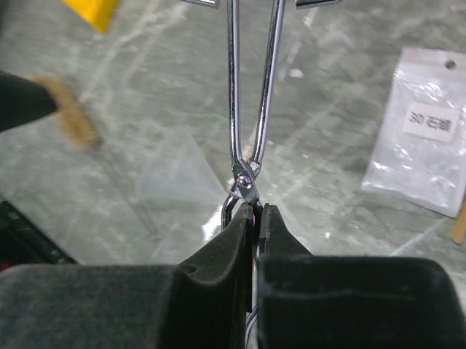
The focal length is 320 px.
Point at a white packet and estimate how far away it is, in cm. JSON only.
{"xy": [447, 86], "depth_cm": 18.7}
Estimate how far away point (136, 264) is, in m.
0.289
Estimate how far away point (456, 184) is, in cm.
18.8
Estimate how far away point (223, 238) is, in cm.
9.8
